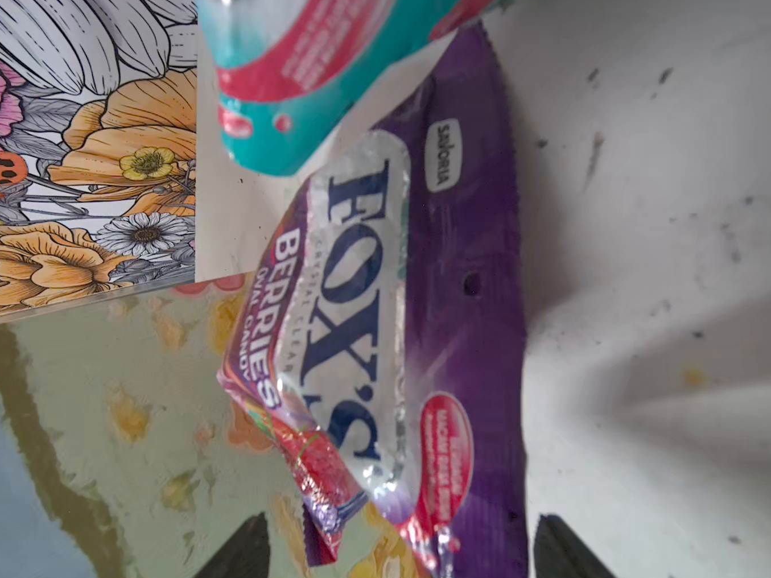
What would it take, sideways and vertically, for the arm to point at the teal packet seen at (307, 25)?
Left by 13 millimeters and up by 99 millimeters.

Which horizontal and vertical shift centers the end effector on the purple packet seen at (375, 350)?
Left by 5 millimeters and up by 42 millimeters.

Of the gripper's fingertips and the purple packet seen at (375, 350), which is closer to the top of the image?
The purple packet seen at (375, 350).

